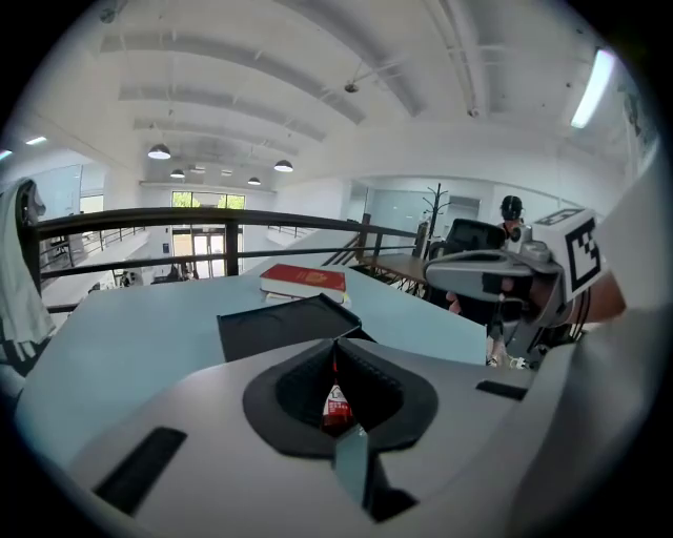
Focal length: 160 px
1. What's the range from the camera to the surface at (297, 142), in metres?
4.31 m
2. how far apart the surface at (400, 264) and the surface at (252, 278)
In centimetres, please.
119 cm
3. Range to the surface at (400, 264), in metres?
1.36 m
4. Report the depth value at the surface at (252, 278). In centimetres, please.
62 cm
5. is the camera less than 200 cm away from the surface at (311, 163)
no
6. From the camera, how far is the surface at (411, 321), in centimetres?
47 cm
